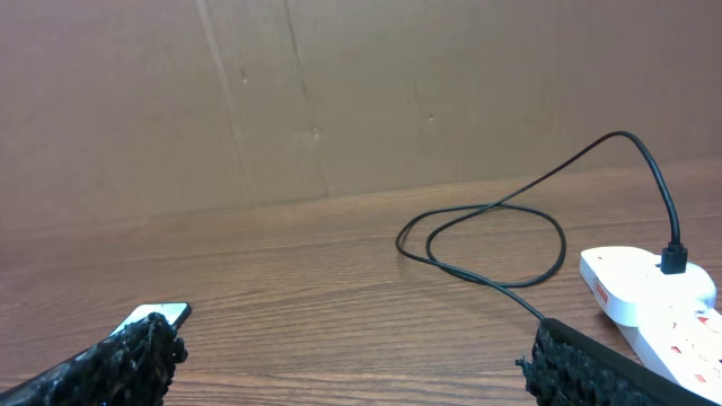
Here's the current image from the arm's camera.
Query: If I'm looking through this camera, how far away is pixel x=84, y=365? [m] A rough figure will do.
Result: 0.06 m
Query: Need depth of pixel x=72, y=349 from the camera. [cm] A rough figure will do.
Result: 41 cm
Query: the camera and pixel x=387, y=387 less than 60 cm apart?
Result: Yes
